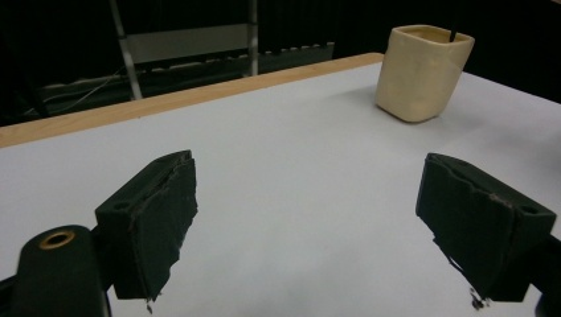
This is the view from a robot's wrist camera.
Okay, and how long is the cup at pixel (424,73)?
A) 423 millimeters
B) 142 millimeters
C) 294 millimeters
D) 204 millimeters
B) 142 millimeters

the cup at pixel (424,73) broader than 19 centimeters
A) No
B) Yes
A) No

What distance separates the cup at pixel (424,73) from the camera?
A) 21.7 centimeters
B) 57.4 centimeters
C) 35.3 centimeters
C) 35.3 centimeters

